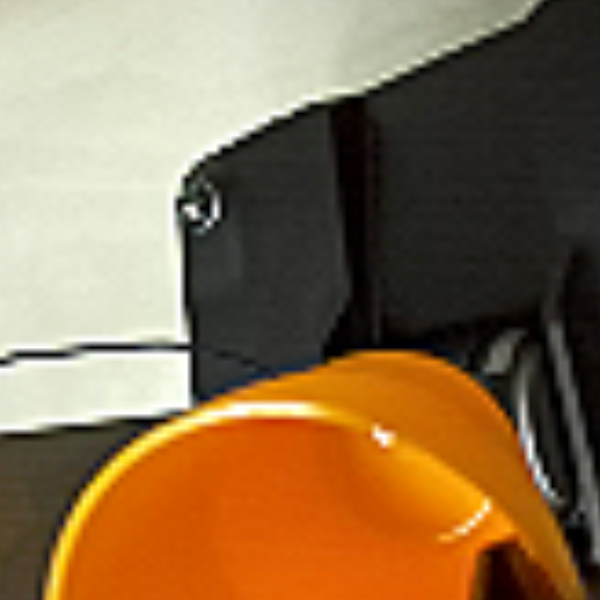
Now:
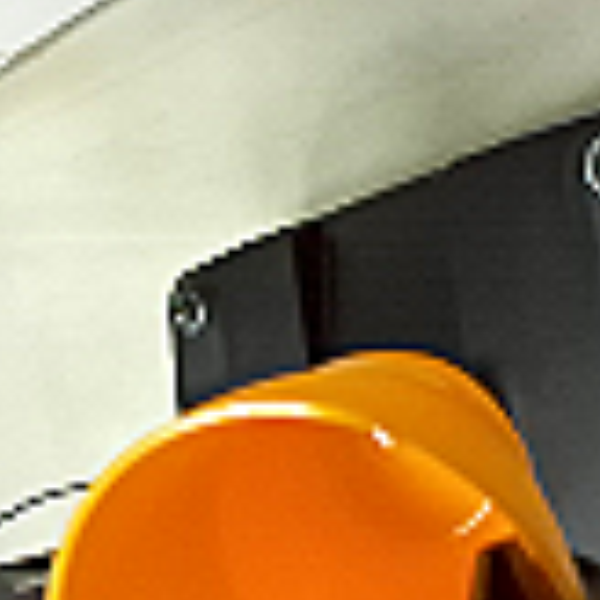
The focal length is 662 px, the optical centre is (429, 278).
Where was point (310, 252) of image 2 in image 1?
[351, 136]
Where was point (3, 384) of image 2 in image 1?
out of view
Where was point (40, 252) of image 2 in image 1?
[35, 178]
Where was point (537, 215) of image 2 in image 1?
out of view
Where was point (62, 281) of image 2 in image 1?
[58, 210]
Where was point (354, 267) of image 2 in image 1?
[405, 148]
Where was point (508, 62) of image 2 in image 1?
out of view
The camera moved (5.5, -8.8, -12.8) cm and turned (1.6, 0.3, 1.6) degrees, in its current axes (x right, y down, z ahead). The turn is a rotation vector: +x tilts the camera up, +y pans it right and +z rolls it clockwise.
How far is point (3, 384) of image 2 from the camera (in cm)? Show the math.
Same point in image 1: out of view, so can't triangulate
Estimated depth ≈ 164.3 cm
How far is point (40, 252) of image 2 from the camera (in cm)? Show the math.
Same point in image 1: (35, 178)
Lens distortion: small
With the camera's turn undone = (35, 178) rotated by (-1.6, -0.3, -1.6) degrees = (29, 208)
Parallax in y = 208 - 252 = -44 px
Pixels from centre = 208 - 278 = -70 px
Depth = (focal length * move down - pixels from centre * move ahead) / parallax = (662 * (-8.8) - (-70) * (-12.8)) / (-44) = (-5825.6 - 896) / (-44) = -6721.6 / (-44) = 152.8 cm
